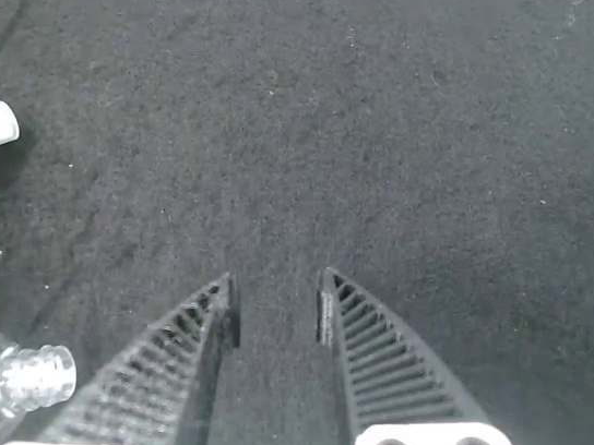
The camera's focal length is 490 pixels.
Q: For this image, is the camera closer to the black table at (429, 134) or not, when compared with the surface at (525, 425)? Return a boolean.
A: false
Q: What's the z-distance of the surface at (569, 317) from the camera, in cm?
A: 18.3
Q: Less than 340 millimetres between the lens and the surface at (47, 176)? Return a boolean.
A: true
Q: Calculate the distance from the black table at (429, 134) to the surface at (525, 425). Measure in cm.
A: 11.9
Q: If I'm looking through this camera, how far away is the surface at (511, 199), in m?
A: 0.202
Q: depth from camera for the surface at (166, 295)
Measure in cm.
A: 19.2
